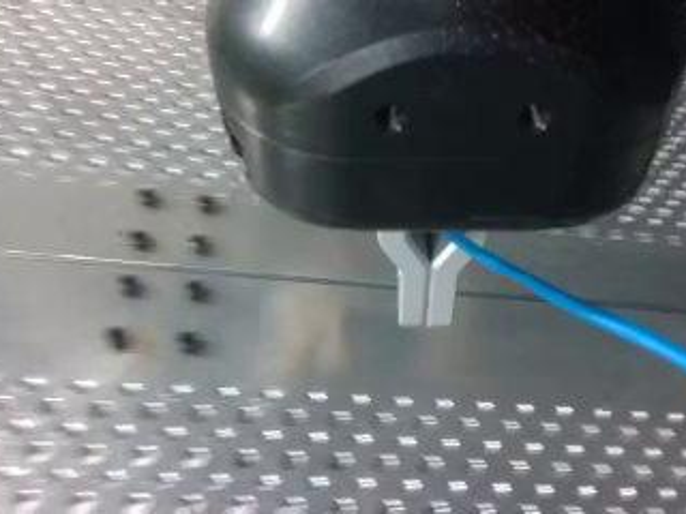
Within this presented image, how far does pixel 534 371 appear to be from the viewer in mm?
323

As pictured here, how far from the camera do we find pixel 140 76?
42.8cm

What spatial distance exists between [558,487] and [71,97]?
13.66 inches

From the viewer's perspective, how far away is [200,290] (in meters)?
0.33

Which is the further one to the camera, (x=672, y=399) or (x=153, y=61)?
(x=153, y=61)

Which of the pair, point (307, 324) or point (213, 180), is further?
point (213, 180)

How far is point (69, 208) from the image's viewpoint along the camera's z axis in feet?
1.14

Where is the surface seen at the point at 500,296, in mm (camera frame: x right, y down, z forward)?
(86, 22, 353)

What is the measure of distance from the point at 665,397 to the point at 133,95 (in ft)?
1.15

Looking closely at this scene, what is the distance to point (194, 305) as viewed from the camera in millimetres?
319

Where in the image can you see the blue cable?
[624,326]

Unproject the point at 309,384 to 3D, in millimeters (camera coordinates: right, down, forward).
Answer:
(-15, 59, 300)

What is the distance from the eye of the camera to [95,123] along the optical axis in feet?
1.29

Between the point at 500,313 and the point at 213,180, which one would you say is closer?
the point at 500,313

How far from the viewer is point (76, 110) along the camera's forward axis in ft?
1.30

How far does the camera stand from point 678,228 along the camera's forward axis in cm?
41.2

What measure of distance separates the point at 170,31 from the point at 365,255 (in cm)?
23.0

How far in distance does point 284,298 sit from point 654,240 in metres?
0.24
